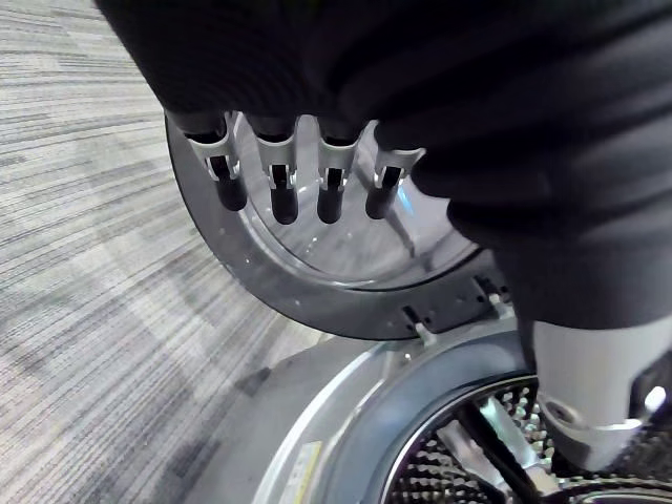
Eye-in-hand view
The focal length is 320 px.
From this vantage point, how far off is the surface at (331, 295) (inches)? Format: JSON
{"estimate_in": 14.9}
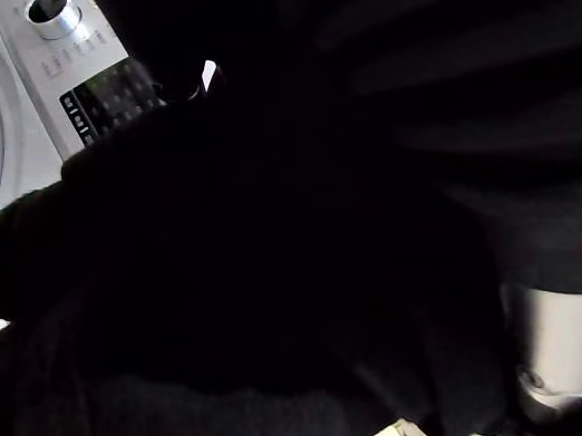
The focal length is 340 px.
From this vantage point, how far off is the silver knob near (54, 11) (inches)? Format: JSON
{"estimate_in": 13.4}
